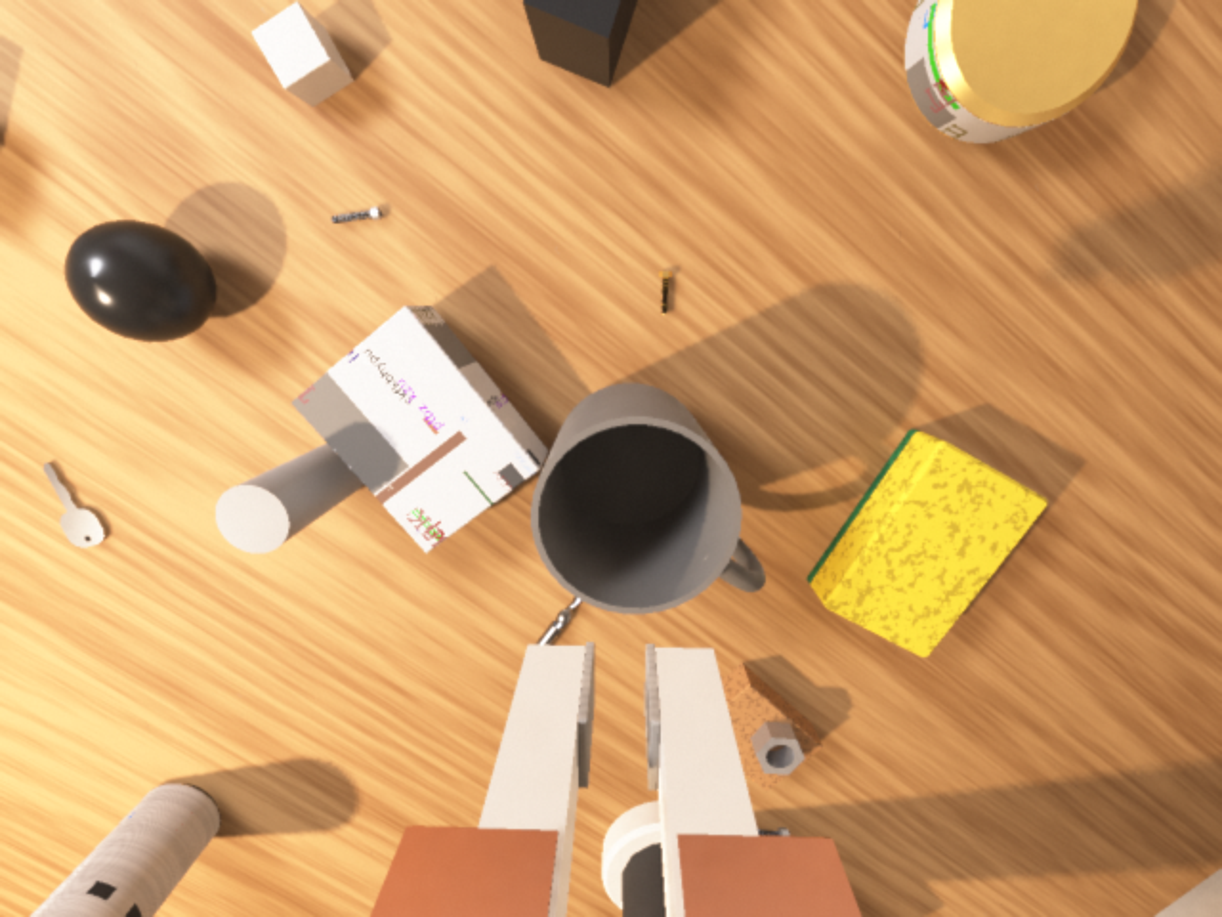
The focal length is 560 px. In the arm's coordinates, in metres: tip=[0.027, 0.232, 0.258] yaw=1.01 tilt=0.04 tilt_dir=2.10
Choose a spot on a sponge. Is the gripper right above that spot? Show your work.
Sponge: at (923, 541)
Where the gripper would land: (617, 462)
Offset right in the image ≈ 0.163 m
Offset up in the image ≈ -0.034 m
Image right, in the arm's axes = (cos(yaw), sin(yaw)) = (cos(1.01), sin(1.01)) = (0.532, 0.847)
Image up, in the arm's axes = (-sin(yaw), cos(yaw)) = (-0.847, 0.532)
Move = offset right × image right + offset up × image up = 0.163 × (0.532, 0.847) + (-0.034) × (-0.847, 0.532) = (0.116, 0.120) m
Goal = tip + move = (0.027, 0.232) + (0.116, 0.120) = (0.143, 0.352) m
Length of the move = √(0.116² + 0.120²) = 0.167 m
Lined up (within 0.02 m)? 0.167 ≥ 0.02, so no
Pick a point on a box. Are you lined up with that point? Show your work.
Box: at (422, 425)
Where the gripper would land: (617, 462)
Offset right in the image ≈ -0.098 m
Offset up in the image ≈ 0.028 m
Image right, in the arm's axes = (cos(yaw), sin(yaw)) = (cos(1.01), sin(1.01)) = (0.532, 0.847)
Image up, in the arm's axes = (-sin(yaw), cos(yaw)) = (-0.847, 0.532)
Move = offset right × image right + offset up × image up = -0.098 × (0.532, 0.847) + 0.028 × (-0.847, 0.532) = (-0.076, -0.068) m
Goal = tip + move = (0.027, 0.232) + (-0.076, -0.068) = (-0.049, 0.164) m
Length of the move = √((-0.076)² + (-0.068)²) = 0.102 m
Lined up (within 0.02 m)? 0.102 ≥ 0.02, so no
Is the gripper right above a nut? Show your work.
Nut: at (781, 755)
Where the gripper would land: (617, 462)
Offset right in the image ≈ 0.102 m
Offset up in the image ≈ -0.179 m
Image right, in the arm's axes = (cos(yaw), sin(yaw)) = (cos(1.01), sin(1.01)) = (0.532, 0.847)
Image up, in the arm's axes = (-sin(yaw), cos(yaw)) = (-0.847, 0.532)
Move = offset right × image right + offset up × image up = 0.102 × (0.532, 0.847) + (-0.179) × (-0.847, 0.532) = (0.206, -0.009) m
Goal = tip + move = (0.027, 0.232) + (0.206, -0.009) = (0.233, 0.223) m
Length of the move = √(0.206² + (-0.009)²) = 0.206 m
Lined up (within 0.02 m)? 0.206 ≥ 0.02, so no
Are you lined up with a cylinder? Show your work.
Cylinder: at (285, 499)
Where the gripper would land: (617, 462)
Offset right in the image ≈ -0.149 m
Offset up in the image ≈ 0.002 m
Image right, in the arm's axes = (cos(yaw), sin(yaw)) = (cos(1.01), sin(1.01)) = (0.532, 0.847)
Image up, in the arm's axes = (-sin(yaw), cos(yaw)) = (-0.847, 0.532)
Move = offset right × image right + offset up × image up = -0.149 × (0.532, 0.847) + 0.002 × (-0.847, 0.532) = (-0.081, -0.125) m
Goal = tip + move = (0.027, 0.232) + (-0.081, -0.125) = (-0.054, 0.107) m
Length of the move = √((-0.081)² + (-0.125)²) = 0.149 m
Lined up (within 0.02 m)? 0.149 ≥ 0.02, so no
